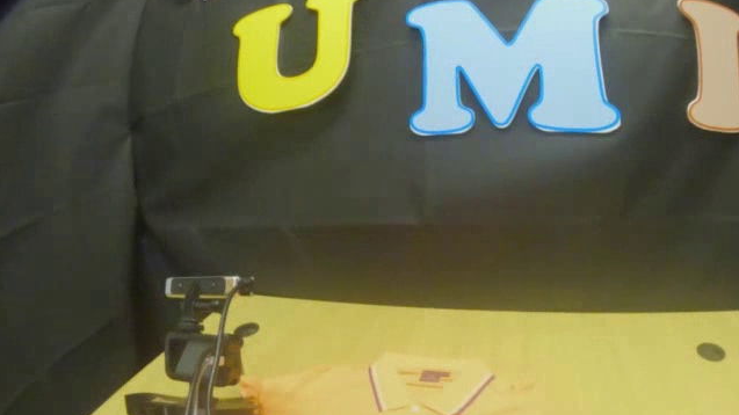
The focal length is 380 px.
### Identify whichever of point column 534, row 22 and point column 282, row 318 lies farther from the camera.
point column 282, row 318

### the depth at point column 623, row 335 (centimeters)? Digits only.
44.5

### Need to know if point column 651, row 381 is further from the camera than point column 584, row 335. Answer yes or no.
No.

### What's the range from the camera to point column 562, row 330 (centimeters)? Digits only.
49.7

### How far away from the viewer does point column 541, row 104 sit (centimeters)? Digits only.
54.1

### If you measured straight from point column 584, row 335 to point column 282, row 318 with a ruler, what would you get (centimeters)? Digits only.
54.9

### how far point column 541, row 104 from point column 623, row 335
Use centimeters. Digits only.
45.0

